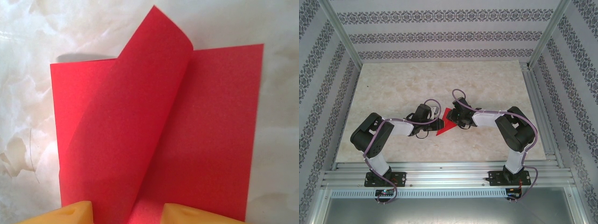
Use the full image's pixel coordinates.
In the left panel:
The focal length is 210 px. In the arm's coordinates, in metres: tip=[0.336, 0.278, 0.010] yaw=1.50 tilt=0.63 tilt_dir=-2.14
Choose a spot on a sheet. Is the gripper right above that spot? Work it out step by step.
Sheet: pixel (124, 123)
Spot straight below the gripper: (130, 210)
Offset right in the image ≈ -0.002 m
Offset up in the image ≈ 0.040 m
Image right, in the arm's axes = (cos(yaw), sin(yaw)) = (cos(1.50), sin(1.50)) = (0.071, 0.997)
Image up, in the arm's axes = (-sin(yaw), cos(yaw)) = (-0.997, 0.071)
Move = offset right · image right + offset up · image up = -0.002 · (0.071, 0.997) + 0.040 · (-0.997, 0.071) = (-0.040, 0.001) m
Goal = tip + move = (0.336, 0.278) + (-0.040, 0.001) = (0.296, 0.279) m
Length of the move = √((-0.040)² + 0.001²) = 0.040 m
Lined up (within 0.02 m)? 0.040 ≥ 0.02, so no
